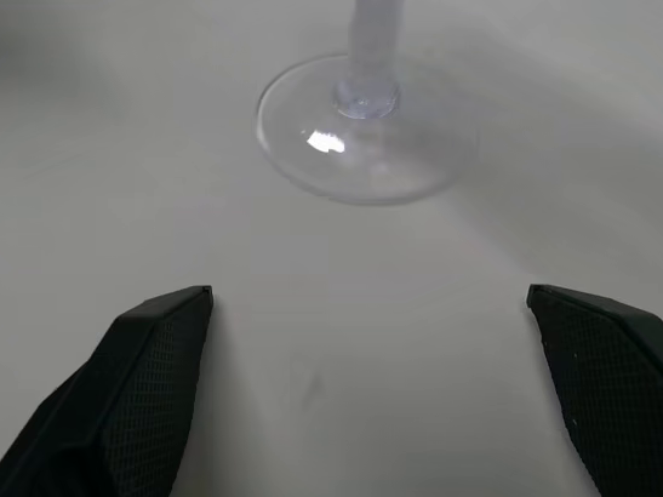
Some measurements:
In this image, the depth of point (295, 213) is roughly thirteen centimetres.
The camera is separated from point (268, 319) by eleven centimetres.
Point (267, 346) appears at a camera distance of eleven centimetres.
